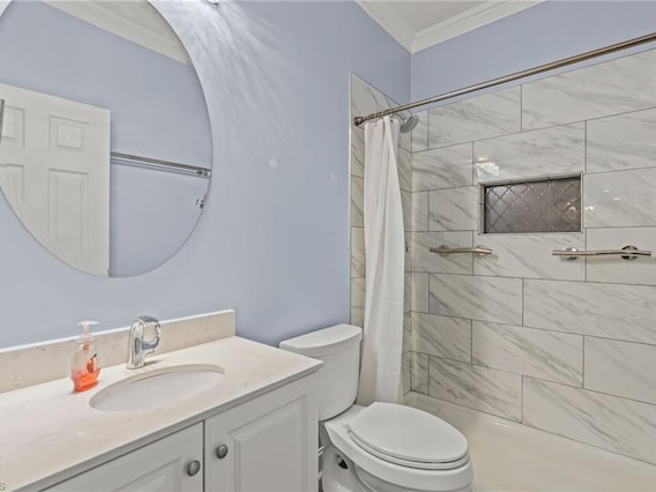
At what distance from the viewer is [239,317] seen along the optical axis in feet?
5.10

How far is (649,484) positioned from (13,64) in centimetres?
300

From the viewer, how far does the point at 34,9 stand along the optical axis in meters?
1.07

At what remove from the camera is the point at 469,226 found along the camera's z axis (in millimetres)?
2469

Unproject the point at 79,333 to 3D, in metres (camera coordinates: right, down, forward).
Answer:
(-0.73, 0.25, 1.13)

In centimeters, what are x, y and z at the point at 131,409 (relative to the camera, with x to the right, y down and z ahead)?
(-56, 46, 110)

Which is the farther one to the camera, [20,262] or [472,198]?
[472,198]

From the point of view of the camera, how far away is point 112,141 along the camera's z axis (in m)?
1.22

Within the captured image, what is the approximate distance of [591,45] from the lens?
211 cm

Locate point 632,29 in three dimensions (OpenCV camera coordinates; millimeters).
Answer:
(1563, -1113, 2009)

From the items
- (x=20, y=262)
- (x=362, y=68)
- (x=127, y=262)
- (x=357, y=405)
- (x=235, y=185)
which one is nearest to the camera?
(x=20, y=262)

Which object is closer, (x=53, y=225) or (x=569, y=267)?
(x=53, y=225)

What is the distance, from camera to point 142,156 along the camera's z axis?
1.29m

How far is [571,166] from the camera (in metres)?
2.14

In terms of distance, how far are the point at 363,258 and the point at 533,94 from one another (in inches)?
53.9

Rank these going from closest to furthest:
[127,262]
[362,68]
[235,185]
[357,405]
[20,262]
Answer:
[20,262], [127,262], [235,185], [357,405], [362,68]

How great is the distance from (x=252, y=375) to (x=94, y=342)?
472 millimetres

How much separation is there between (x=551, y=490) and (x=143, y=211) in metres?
2.17

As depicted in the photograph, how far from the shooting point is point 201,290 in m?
1.42

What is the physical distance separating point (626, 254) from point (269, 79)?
192 centimetres

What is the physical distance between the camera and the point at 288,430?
3.72ft

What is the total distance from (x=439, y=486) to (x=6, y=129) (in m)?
1.69
